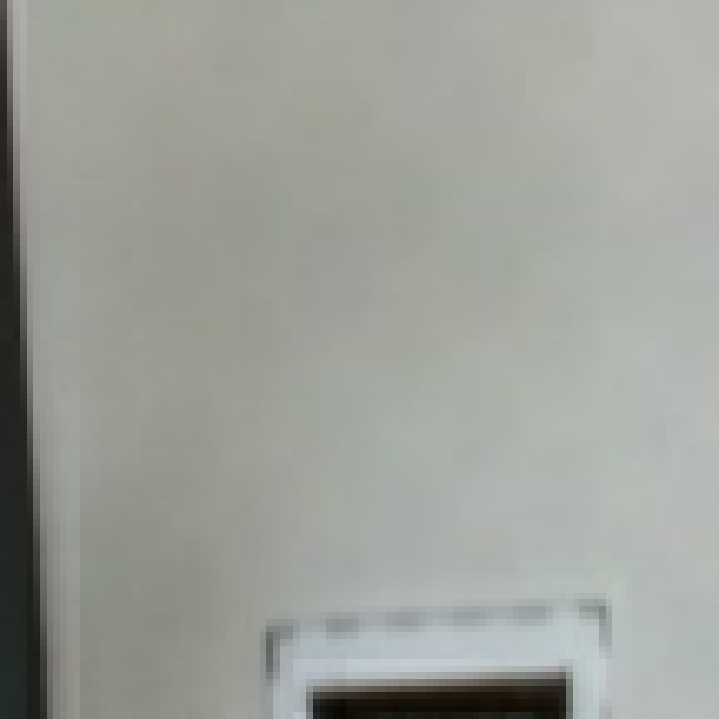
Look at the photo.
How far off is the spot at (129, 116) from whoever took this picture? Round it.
Approximately 3 inches.

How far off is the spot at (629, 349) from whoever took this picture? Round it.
Approximately 3 inches.

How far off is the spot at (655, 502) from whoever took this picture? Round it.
Approximately 3 inches.

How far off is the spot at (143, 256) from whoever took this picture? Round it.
Approximately 3 inches.

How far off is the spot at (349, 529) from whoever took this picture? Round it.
Approximately 3 inches.

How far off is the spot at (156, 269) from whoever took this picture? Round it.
Approximately 3 inches.

